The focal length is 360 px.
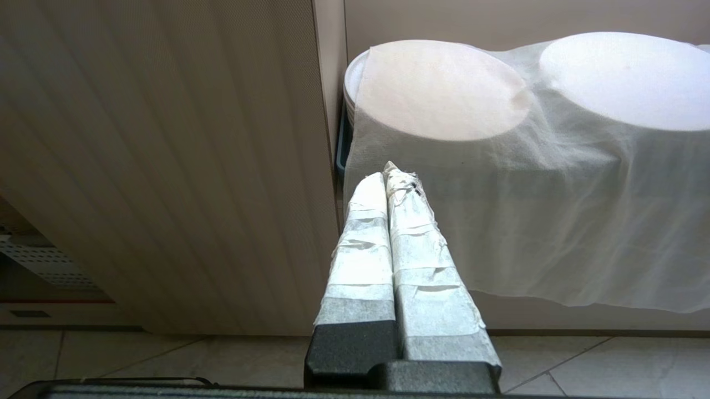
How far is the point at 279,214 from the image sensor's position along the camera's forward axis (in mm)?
431

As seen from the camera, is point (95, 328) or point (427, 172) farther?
point (95, 328)

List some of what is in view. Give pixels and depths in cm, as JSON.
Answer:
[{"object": "white cloth", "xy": [527, 210], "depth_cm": 41.6}]

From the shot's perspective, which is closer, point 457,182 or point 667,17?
point 457,182

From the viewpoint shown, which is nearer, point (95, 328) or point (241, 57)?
point (241, 57)

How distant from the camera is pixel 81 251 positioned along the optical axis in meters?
0.51

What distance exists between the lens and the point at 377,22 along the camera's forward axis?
632 mm

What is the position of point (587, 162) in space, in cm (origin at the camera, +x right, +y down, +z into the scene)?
(25.6, -4.2, 39.2)

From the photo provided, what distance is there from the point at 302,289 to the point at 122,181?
28.5cm

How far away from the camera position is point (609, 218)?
422 mm

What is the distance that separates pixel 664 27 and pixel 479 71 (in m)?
0.40

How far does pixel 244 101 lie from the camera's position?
1.067 feet

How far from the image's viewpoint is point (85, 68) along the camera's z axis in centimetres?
30.9

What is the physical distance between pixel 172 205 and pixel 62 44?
0.19 m

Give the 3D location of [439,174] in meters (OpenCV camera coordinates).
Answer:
(0.091, -0.029, 0.394)

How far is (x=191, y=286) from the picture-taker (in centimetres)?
56.1

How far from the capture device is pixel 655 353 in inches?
26.01

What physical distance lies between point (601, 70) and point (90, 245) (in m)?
0.73
